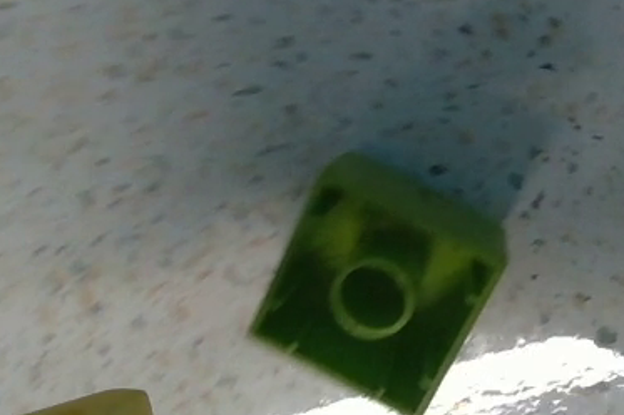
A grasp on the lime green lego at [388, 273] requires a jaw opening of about 3 centimetres.
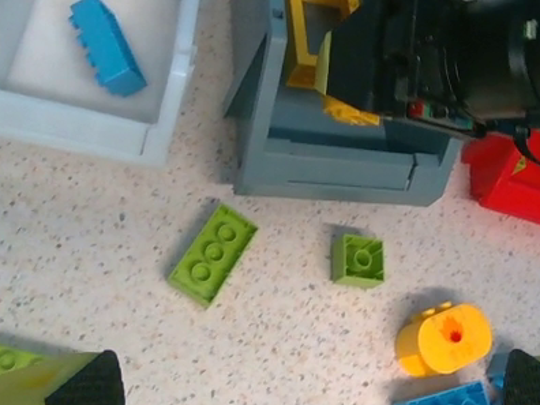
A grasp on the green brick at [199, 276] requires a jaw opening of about 3 centimetres.
